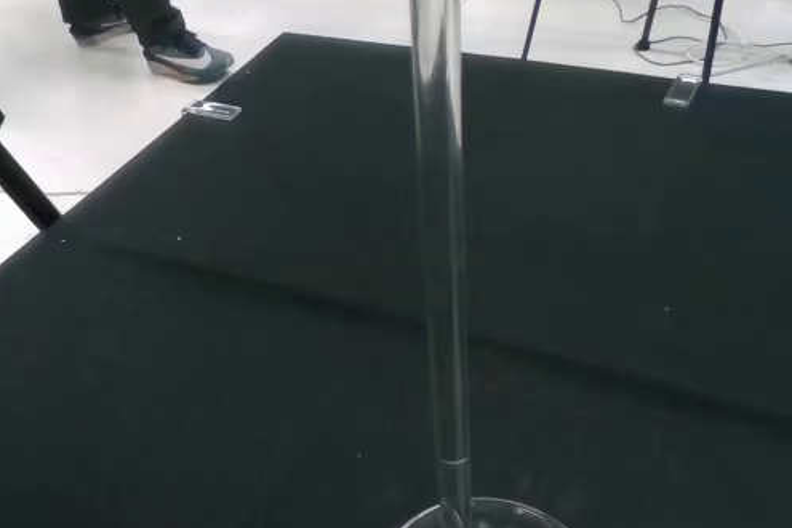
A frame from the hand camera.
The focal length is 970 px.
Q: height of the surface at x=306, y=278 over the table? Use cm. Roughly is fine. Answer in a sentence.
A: Its height is 0 centimeters.
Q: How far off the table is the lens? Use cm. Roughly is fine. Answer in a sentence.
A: It's 36 centimeters up.
